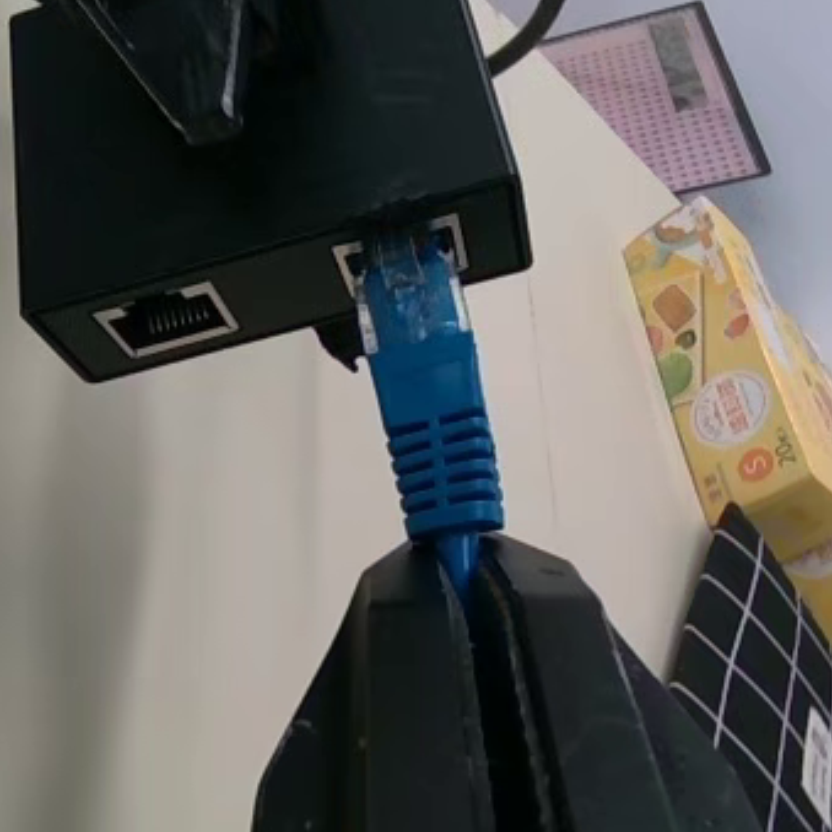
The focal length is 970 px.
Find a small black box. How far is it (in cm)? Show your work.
Location: (170, 249)
Opposite edges: (18, 200), (487, 74)
Apparent span = sqrt((487 - 18)^2 + (200 - 74)^2) = 486 px
Actual span ≈ 6.5 cm
Depth = focal length * actual span / apparent span = 970 * 6.5 / 486 = 13.0 cm
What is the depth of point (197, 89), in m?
0.104
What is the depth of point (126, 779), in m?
0.200
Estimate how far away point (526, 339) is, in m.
0.454
